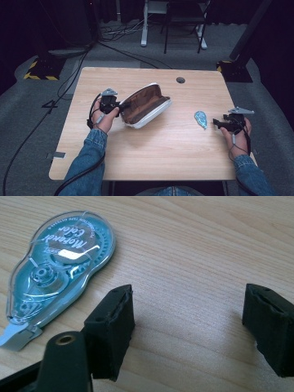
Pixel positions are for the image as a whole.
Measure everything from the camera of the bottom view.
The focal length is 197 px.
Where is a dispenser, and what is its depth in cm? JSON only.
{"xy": [62, 266], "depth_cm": 11.8}
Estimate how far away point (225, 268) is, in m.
0.130
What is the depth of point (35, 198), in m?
0.167
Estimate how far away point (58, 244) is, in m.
0.121
